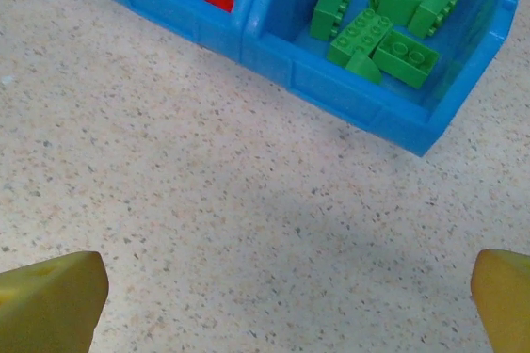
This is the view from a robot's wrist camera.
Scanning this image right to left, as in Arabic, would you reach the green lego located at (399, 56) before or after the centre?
Before.
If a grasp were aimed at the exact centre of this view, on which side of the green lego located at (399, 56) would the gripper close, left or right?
Left.
